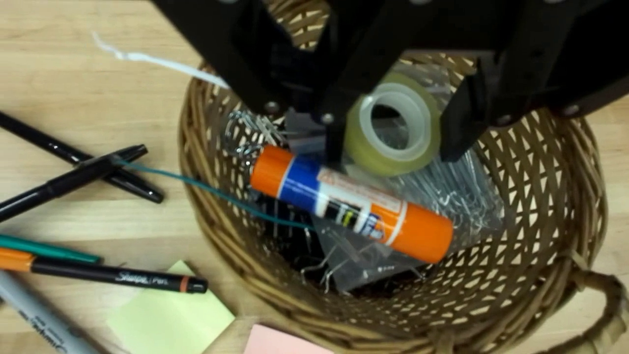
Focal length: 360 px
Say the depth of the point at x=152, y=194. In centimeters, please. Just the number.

24.2

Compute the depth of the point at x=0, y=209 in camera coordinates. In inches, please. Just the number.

8.3

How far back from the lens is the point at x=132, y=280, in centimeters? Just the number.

22.6

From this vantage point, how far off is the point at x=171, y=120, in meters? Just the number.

0.268

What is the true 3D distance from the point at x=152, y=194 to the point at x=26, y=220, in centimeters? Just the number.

8.1

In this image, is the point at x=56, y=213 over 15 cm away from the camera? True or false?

True

